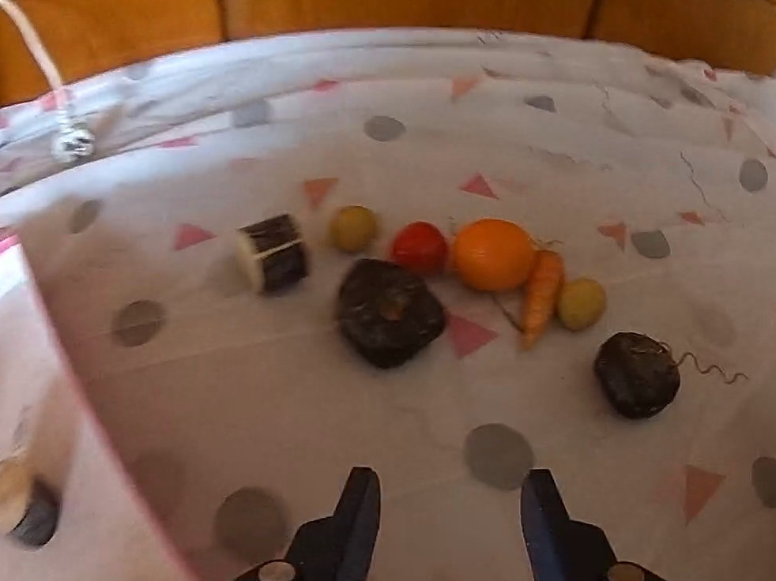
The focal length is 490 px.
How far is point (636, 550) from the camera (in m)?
0.18
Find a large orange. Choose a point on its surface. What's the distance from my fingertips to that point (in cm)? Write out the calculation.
Where the fingertips would meet: pixel (446, 481), depth ≈ 13.1 cm
Large orange: pixel (493, 255), depth ≈ 23.3 cm
Forward = object depth - fingertip depth = 23.3 - 13.1 = 10.2 cm
Right of the fingertips ≈ 2.3 cm
Down from the fingertips ≈ -8.3 cm
Total distance = √(forward² + right² + down²) = √(10.2² + 2.3² + (-8.3)²) = 13.3 cm
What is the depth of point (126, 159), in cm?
26.1
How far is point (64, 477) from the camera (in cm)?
15.8
